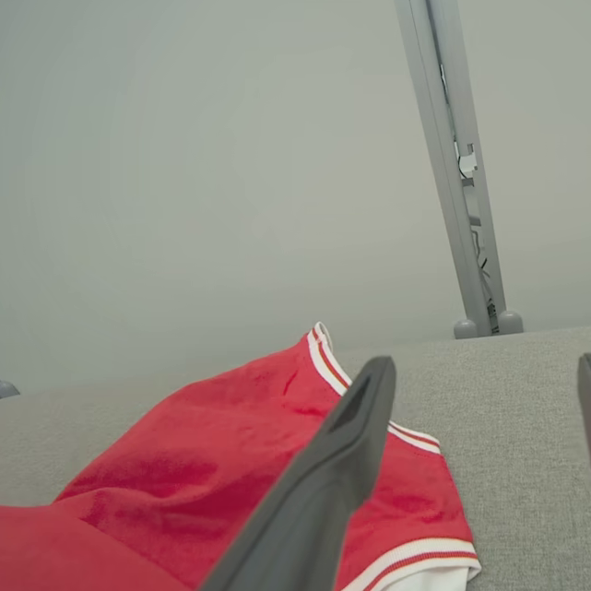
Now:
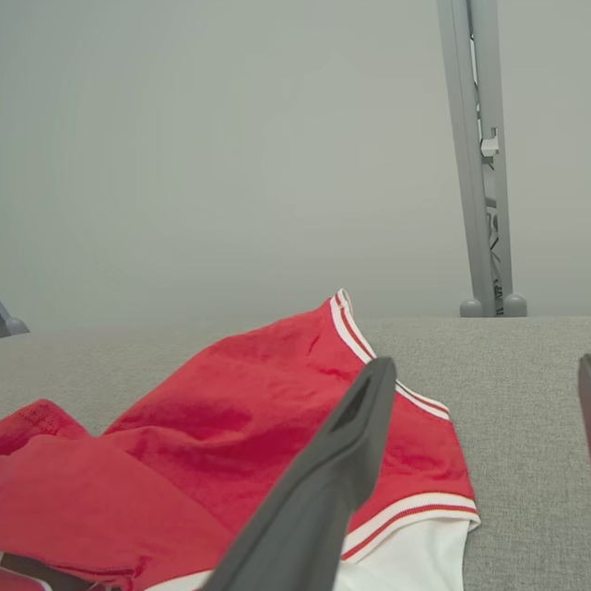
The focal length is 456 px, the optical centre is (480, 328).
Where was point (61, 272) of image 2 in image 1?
[46, 330]
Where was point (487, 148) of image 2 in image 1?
[465, 167]
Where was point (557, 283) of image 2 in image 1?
[551, 295]
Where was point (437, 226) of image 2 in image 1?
[422, 248]
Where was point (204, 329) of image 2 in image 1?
[185, 376]
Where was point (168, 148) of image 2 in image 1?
[143, 195]
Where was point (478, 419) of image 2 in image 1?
[473, 449]
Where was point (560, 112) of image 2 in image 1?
[535, 121]
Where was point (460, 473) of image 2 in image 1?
[455, 513]
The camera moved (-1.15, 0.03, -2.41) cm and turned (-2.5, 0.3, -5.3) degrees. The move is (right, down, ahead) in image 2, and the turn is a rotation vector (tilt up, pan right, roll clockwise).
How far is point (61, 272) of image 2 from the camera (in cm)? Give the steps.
Match in image 1: (46, 330)
Lens distortion: too large to triangulate
Depth by eye ≈ 83.3 cm
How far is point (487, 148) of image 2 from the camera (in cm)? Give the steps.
Match in image 1: (465, 167)
Lens distortion: small
Corrected for the turn = (465, 167) rotated by (2.5, -0.3, 5.3) degrees = (478, 143)
Parallax in x = 478 - 487 = -9 px, too small to triangulate
Depth by eye ≈ 64.9 cm
